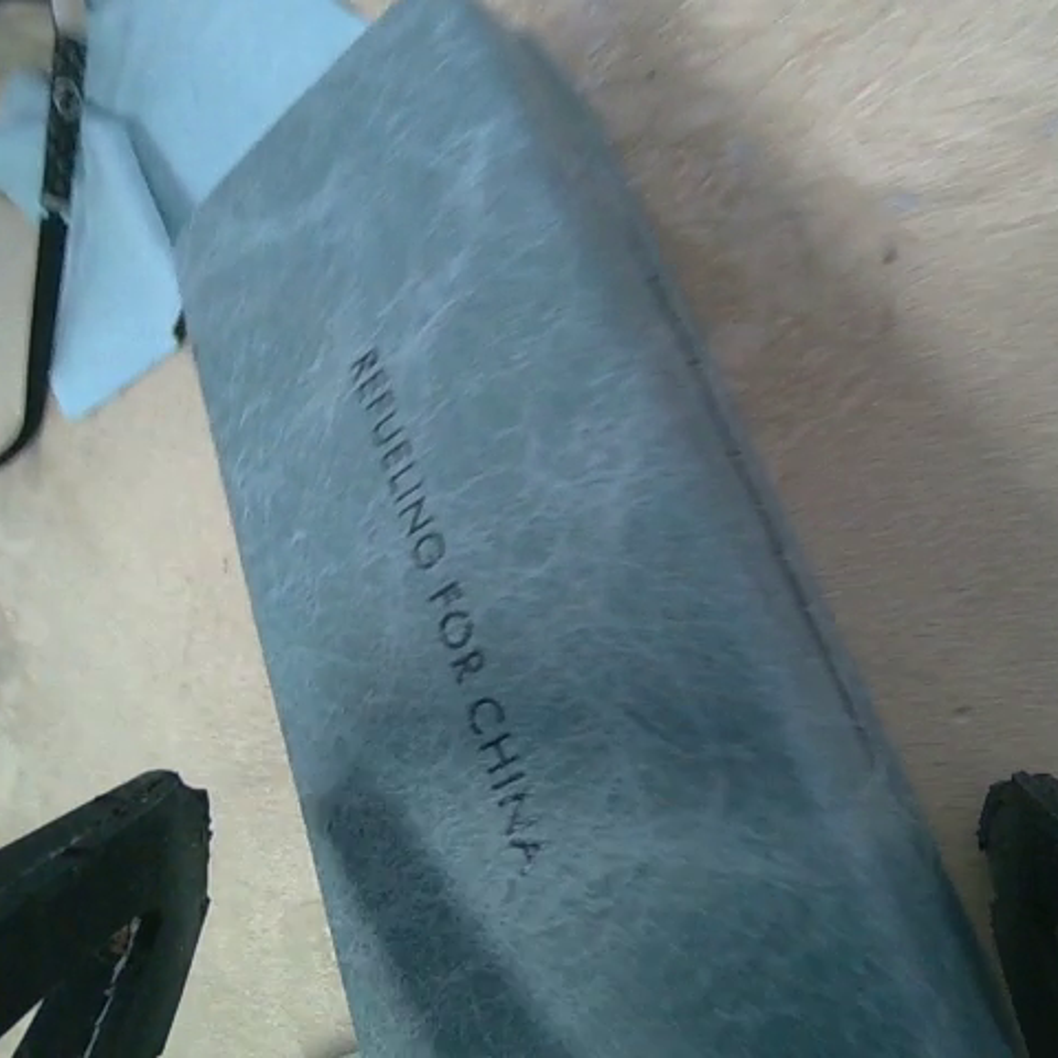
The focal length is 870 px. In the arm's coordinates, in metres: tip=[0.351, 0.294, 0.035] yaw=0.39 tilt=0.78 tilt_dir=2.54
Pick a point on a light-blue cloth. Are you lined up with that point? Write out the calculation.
Light-blue cloth: at (188, 82)
Going straight down, the gripper lands at: (594, 824)
Error right in the image ~ -0.125 m
Error up in the image ~ 0.155 m
Image right, in the arm's axes = (cos(yaw), sin(yaw)) = (cos(0.39), sin(0.39)) = (0.925, 0.380)
Image up, in the arm's axes = (-sin(yaw), cos(yaw)) = (-0.380, 0.925)
Move = error right * image right + error up * image up = -0.125 * (0.925, 0.380) + 0.155 * (-0.380, 0.925) = (-0.175, 0.096) m
New position = tip + move = (0.351, 0.294) + (-0.175, 0.096) = (0.176, 0.390) m
Length of the move = sqrt((-0.175)**2 + 0.096**2) = 0.200 m
Lined up (within 0.02 m)? 0.200 >= 0.02, so no
